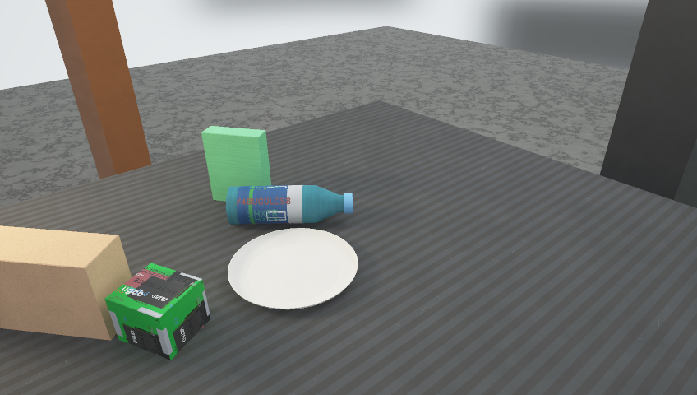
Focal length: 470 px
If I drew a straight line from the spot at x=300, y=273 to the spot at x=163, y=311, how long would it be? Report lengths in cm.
18.4
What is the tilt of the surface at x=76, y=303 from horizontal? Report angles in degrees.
90
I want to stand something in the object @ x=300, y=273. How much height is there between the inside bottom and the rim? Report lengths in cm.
1.0
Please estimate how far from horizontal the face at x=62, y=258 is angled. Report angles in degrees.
0
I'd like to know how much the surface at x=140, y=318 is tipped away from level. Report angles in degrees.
90
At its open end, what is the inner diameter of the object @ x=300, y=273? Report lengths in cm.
16.3
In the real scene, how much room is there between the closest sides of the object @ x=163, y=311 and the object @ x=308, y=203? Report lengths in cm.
15.7
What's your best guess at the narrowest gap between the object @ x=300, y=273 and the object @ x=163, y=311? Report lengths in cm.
3.9
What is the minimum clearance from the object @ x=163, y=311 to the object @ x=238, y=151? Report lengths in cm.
23.7
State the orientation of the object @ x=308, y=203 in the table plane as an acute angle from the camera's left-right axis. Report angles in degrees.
1
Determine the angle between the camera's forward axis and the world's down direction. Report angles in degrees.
61
